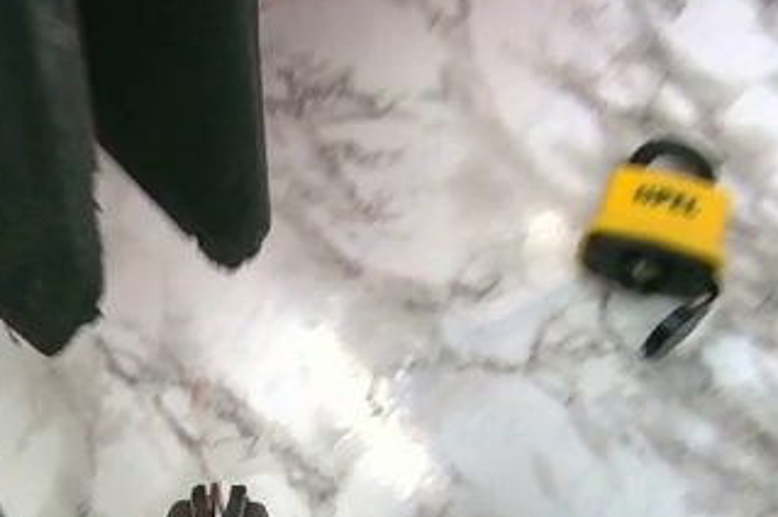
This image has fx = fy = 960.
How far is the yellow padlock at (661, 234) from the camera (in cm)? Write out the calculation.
Real size ≈ 5.8 cm
Endpoints: (618, 171), (708, 304)
Size in pixels = √((708 - 618)² + (304 - 171)²) = 161 px
Depth = focal length · real size / size in pixels = 960 · 5.8 / 161 = 34.6 cm
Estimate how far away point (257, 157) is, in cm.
17.7
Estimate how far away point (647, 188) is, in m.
0.345
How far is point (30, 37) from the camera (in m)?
0.107
